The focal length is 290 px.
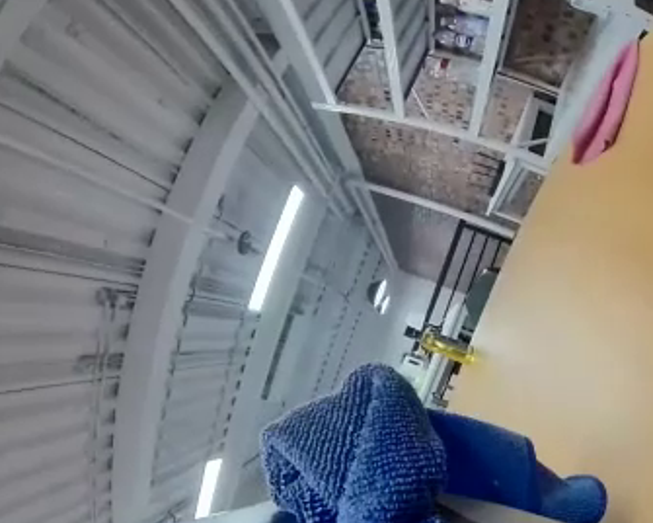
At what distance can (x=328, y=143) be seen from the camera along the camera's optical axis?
11.852 feet

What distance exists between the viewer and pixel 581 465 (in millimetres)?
140

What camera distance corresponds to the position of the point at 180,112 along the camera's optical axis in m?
2.18

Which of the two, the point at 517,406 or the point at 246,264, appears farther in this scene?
the point at 246,264

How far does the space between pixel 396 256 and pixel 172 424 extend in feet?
13.39

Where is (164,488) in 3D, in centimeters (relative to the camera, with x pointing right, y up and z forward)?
(-202.5, -245.3, 261.6)

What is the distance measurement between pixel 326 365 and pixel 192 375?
259.4 centimetres

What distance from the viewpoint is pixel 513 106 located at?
71.56 inches

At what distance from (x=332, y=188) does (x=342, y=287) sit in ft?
6.21

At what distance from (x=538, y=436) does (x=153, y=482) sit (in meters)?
3.83

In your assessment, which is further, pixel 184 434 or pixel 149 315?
pixel 184 434

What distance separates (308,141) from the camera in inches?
120.77

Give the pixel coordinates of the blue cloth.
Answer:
(377, 518)

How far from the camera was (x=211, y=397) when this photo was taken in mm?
3324

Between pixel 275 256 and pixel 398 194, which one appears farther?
pixel 398 194

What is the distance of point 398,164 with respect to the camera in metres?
3.39

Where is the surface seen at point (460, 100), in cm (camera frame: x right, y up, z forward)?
(94.8, 126.6, 207.3)

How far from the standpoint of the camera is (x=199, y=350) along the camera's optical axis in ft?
9.87
